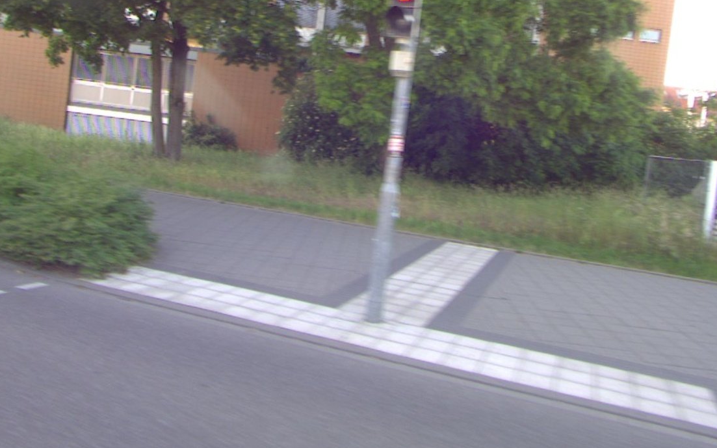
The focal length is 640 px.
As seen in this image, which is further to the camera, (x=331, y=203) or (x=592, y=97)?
(x=592, y=97)

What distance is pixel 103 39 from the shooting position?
61.9 feet

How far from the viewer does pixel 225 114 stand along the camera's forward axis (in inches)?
1103

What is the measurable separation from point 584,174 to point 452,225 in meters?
10.3

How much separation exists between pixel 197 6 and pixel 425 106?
10.8m

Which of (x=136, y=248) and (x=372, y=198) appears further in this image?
(x=372, y=198)

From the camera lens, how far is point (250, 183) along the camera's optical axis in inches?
574

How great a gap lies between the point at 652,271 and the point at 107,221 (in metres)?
8.60

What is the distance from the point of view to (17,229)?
22.3 feet

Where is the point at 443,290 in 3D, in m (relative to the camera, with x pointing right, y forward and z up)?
(1.04, 7.99, -0.78)

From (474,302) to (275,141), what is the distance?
21439 millimetres

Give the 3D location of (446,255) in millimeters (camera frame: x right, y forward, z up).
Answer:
(1403, 10307, -470)

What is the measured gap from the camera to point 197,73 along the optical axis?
2796 centimetres

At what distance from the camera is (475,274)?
356 inches

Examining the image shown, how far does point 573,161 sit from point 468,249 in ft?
34.7

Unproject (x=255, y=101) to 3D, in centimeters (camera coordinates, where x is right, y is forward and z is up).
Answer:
(-450, 2785, 519)

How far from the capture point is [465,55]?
40.4 ft

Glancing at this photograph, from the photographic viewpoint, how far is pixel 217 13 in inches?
477

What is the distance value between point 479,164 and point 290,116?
7701 millimetres

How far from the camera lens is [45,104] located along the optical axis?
28732 millimetres

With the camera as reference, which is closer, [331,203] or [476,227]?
[476,227]

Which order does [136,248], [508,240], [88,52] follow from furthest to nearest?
1. [88,52]
2. [508,240]
3. [136,248]

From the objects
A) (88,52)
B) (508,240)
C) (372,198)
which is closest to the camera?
(508,240)
